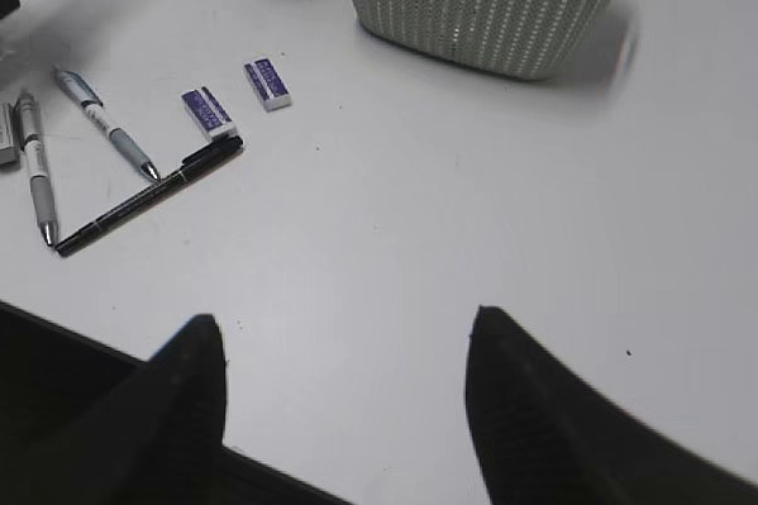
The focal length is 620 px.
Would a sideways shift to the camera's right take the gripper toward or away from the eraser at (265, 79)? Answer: away from
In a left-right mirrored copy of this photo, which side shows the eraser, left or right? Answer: right
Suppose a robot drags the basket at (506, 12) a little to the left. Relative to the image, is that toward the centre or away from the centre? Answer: toward the centre
